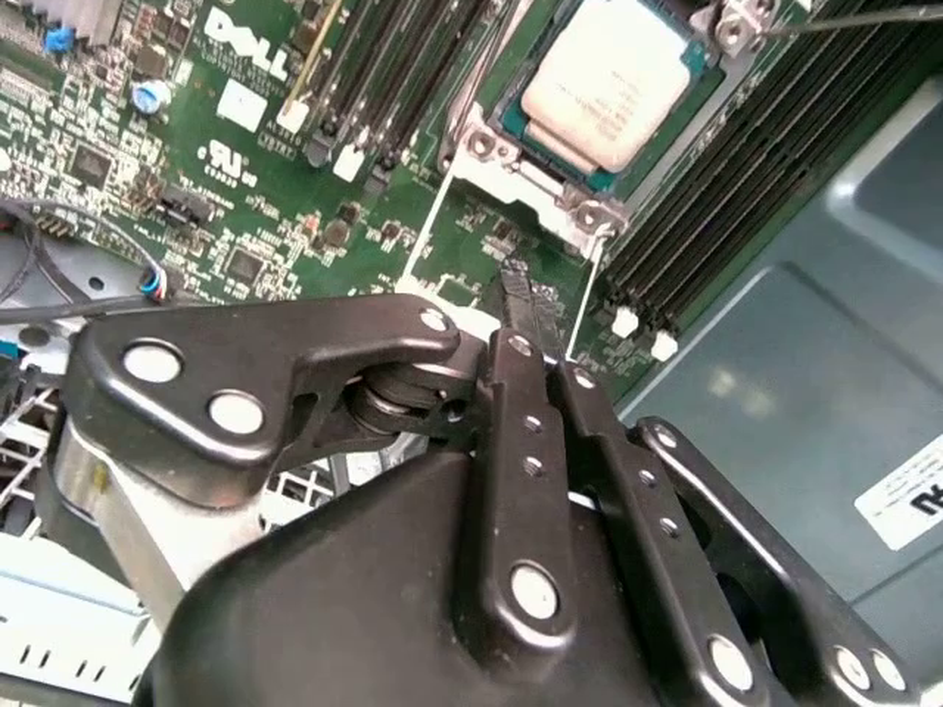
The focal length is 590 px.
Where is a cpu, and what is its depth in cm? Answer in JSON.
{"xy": [612, 83], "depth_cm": 18.2}
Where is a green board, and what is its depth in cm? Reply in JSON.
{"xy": [264, 164], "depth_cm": 19.9}
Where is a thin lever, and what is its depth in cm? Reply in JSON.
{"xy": [856, 21], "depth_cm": 14.9}
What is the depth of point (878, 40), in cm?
18.5
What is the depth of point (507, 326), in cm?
14.0
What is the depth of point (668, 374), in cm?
24.2
